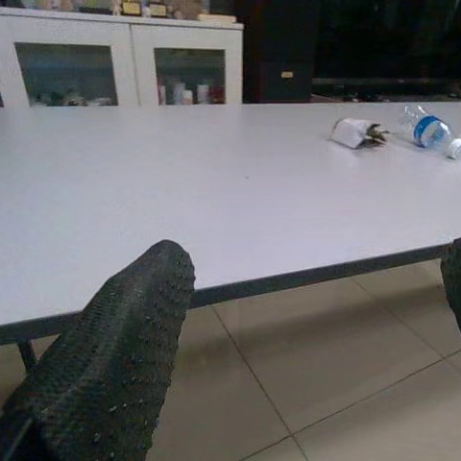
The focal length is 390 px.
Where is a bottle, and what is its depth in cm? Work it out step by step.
Location: (426, 129)
Edges: (423, 147), (441, 121)
Size in the image = sqrt((441 - 423)^2 + (147 - 121)^2) = 32 px
True size ≈ 4.9 cm
Distance from the camera = focal length * true size / size in the image = 390 * 4.9 / 32 = 59.7 cm
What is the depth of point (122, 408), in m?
0.062
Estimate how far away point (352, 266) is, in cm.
33.1
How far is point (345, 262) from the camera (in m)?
0.325
